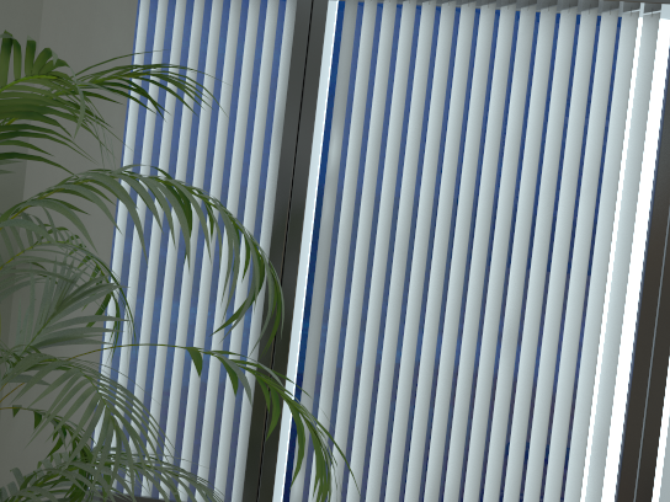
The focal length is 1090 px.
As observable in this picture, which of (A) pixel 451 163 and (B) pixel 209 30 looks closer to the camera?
(A) pixel 451 163

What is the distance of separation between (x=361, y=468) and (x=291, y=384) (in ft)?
1.52

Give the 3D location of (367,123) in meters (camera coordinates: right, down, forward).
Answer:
(0.14, -0.53, 4.69)

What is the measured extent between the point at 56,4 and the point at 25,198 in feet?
2.32

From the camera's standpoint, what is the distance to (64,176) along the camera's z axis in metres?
4.17

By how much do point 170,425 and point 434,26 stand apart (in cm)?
202

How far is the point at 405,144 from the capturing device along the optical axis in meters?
4.65

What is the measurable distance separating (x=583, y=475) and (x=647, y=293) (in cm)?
77

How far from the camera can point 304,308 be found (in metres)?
4.65

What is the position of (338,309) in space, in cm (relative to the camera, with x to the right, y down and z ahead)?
(1, 25, 457)

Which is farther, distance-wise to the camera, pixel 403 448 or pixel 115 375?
pixel 115 375

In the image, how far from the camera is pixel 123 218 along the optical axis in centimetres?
480

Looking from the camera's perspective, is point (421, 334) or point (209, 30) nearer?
point (421, 334)

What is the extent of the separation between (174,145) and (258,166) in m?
0.41

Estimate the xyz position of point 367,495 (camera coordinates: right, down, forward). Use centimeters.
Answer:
(14, 102, 448)

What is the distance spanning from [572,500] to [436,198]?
137cm

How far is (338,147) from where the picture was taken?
183 inches

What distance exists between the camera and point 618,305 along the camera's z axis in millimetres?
4343

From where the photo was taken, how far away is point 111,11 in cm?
448

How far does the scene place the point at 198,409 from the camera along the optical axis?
4.69m

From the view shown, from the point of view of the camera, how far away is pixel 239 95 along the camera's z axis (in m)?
4.79
